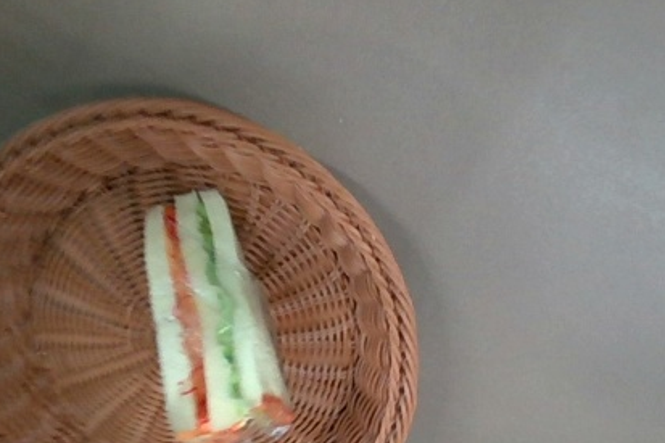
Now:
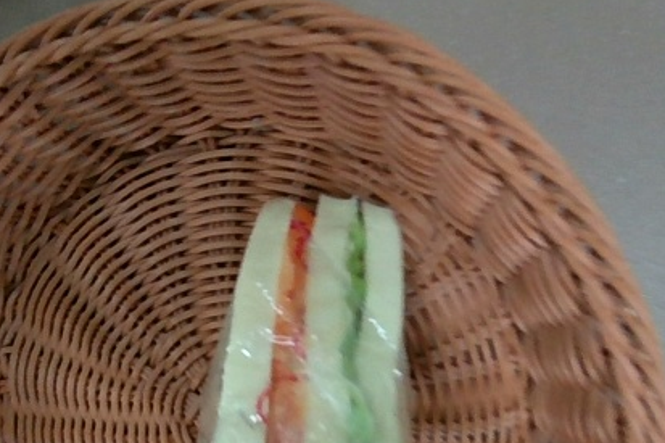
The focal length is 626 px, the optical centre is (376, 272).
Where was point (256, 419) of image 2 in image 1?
[173, 318]
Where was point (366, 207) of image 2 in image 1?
[201, 194]
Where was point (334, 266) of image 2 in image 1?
[192, 233]
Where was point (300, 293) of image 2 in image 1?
[178, 253]
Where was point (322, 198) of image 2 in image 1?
[176, 198]
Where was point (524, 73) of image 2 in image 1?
[263, 81]
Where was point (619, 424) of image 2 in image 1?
[365, 256]
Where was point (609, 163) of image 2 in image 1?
[331, 115]
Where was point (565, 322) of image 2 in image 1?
[324, 215]
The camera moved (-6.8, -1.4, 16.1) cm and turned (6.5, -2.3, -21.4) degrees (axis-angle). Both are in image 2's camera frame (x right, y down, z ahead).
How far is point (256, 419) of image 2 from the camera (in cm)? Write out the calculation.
Match in image 1: (173, 318)
Lens distortion: small
With the camera's turn undone = (173, 318) rotated by (-6.5, 2.3, 21.4) degrees = (183, 315)
Shift in y = 315 − 419 = -104 px
Pixels from centre = 315 − 272 = 43 px
Depth = (focal length × move down − pixels from centre × move ahead) / shift = (626 × (-1.4) − 43 × 16.1) / (-104) = (-876.4 − 692.3) / (-104) = -1568.7 / (-104) = 15.1 cm
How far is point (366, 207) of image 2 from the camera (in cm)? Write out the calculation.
Match in image 1: (201, 194)
Lens distortion: small
With the camera's turn undone = (201, 194) rotated by (-6.5, 2.3, 21.4) degrees = (256, 212)
Shift in x = 256 − 366 = -110 px
Pixels from centre = 256 − 376 = -120 px
Depth = (focal length × move right − pixels from centre × move ahead) / shift = (626 × (-6.8) − (-120) × 16.1) / (-110) = (-4256.8 − (-1932)) / (-110) = -2324.8 / (-110) = 21.1 cm
